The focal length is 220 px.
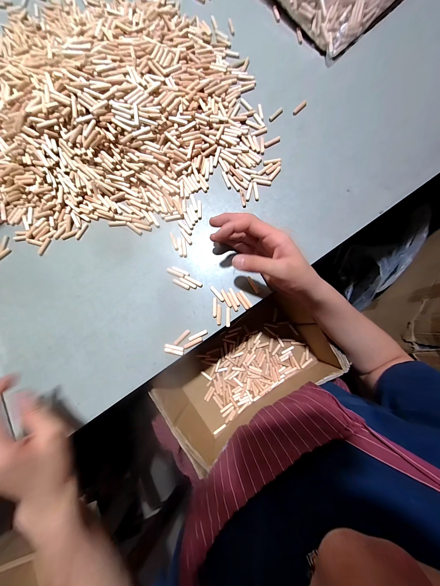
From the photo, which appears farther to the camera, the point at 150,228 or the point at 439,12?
the point at 439,12

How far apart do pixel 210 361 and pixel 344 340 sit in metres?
0.26

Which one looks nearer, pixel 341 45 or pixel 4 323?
pixel 4 323

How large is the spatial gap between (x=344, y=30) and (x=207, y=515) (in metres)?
0.74

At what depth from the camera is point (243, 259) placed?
28.3cm

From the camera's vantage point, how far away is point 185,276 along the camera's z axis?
338 mm

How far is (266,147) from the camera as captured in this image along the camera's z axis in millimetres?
366

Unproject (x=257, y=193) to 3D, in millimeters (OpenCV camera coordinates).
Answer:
(61, -163, 353)

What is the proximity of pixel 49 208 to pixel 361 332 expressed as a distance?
0.53 m

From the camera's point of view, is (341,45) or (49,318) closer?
(49,318)

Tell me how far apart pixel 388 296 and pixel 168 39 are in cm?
79.7

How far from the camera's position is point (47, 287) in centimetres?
35.1

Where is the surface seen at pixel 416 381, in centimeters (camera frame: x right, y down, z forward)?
(25.4, 11.5, 28.0)

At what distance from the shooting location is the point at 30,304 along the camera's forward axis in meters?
0.35

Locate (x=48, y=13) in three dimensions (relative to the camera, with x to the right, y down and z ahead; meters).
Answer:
(-0.322, -0.524, 0.405)

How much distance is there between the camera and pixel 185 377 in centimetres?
46.5

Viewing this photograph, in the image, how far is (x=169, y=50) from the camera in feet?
1.19

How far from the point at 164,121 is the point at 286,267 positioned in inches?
11.79

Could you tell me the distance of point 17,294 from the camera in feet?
1.15

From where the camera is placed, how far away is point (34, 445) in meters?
0.23

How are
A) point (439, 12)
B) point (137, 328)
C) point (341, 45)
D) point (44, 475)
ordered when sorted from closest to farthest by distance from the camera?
1. point (44, 475)
2. point (137, 328)
3. point (341, 45)
4. point (439, 12)

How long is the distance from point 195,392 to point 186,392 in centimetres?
2.0

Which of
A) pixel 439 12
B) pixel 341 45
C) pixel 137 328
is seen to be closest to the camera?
pixel 137 328
